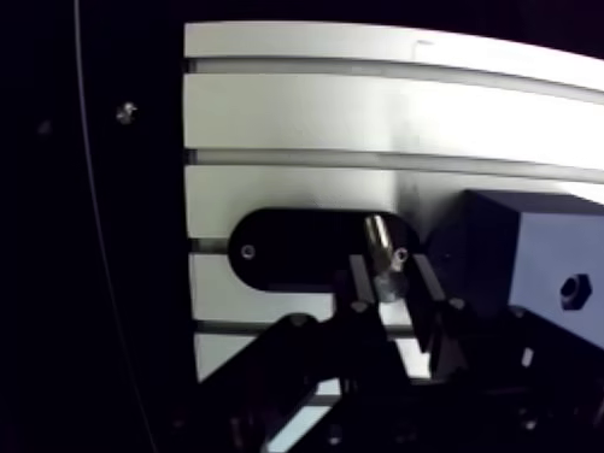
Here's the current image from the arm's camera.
Along the viewing direction, how far away is the spot at pixel <418, 180>?

Its depth is about 24.8 cm.

Work out how far the spot at pixel <235, 152> is from the camera's viewpoint.

The spot at pixel <235, 152> sits about 25.0 cm away.

How far is the spot at pixel <283, 115> from me, looking through this camera?

24.0 cm.

So how far away from us is the spot at pixel <532, 80> in this picture?

The camera is 24.2 cm from the spot at pixel <532, 80>.

How far is the spot at pixel <235, 152> from the spot at pixel <587, 75>?

The distance is about 21.8 cm.

Estimate the distance from the camera to the spot at pixel <257, 33>.

The camera is 23.0 cm from the spot at pixel <257, 33>.

How far is the spot at pixel <587, 75> from me, looking through this camera?

Roughly 23.2 cm from the viewpoint.

